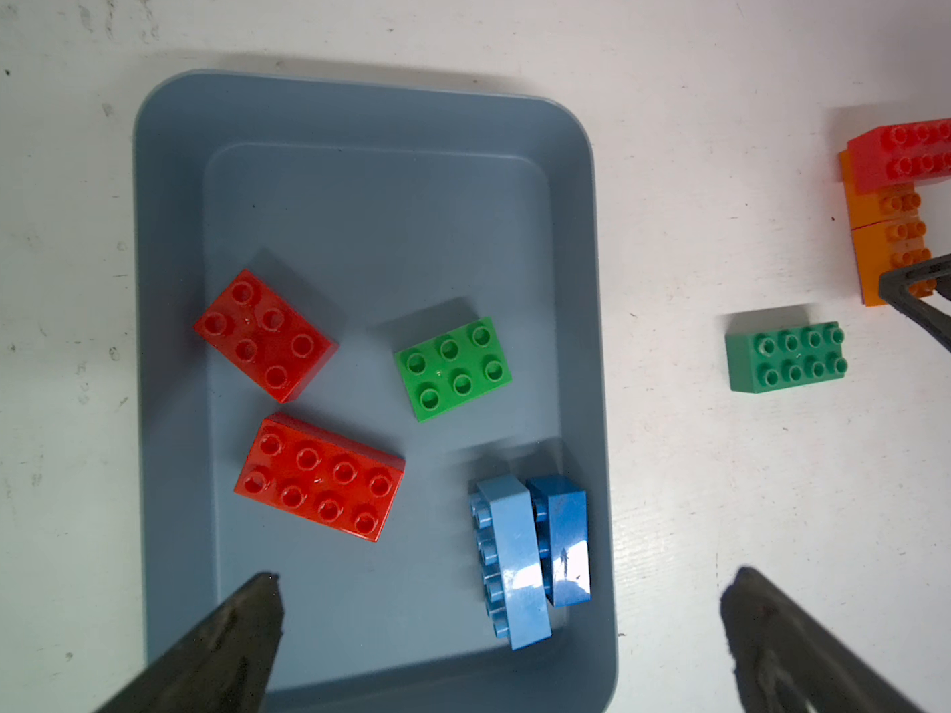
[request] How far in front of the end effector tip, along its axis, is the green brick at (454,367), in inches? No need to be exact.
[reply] 5 in
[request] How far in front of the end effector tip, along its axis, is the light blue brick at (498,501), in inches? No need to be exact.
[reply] 3 in
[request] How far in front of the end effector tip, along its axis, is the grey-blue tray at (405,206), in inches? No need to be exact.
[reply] 7 in
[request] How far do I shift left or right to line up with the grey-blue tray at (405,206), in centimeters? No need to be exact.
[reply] 5 cm left
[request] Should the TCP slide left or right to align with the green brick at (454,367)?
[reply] left
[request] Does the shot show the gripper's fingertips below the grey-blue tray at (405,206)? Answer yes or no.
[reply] yes
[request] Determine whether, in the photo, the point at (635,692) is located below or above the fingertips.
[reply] below
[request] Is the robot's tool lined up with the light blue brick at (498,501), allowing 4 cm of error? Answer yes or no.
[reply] no
